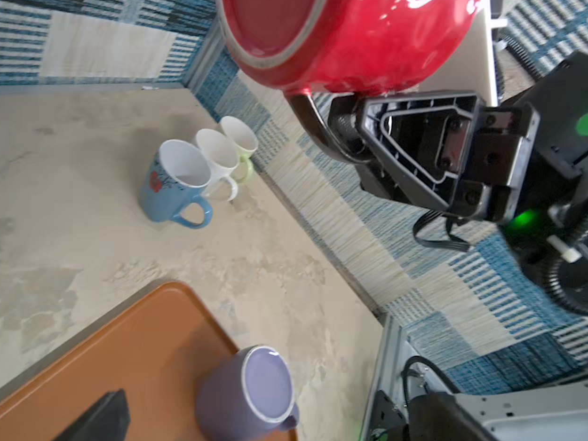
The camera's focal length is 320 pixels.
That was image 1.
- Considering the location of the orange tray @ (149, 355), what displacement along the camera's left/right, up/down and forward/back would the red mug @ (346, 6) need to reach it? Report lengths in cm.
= left 16.9; down 22.6; forward 27.0
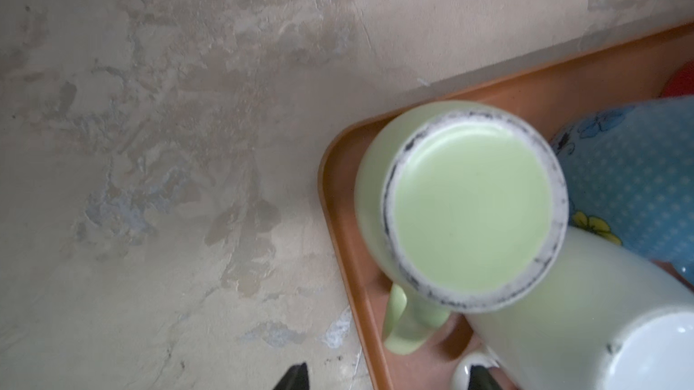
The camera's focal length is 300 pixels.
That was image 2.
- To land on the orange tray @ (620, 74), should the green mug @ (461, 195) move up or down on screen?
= up
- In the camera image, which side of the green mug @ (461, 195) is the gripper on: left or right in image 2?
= left
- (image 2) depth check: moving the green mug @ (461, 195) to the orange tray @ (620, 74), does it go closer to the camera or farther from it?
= farther
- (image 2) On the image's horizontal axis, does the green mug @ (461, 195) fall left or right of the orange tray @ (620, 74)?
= left
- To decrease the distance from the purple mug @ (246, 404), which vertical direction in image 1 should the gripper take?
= down
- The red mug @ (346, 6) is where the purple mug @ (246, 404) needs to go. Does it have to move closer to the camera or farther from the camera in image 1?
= closer
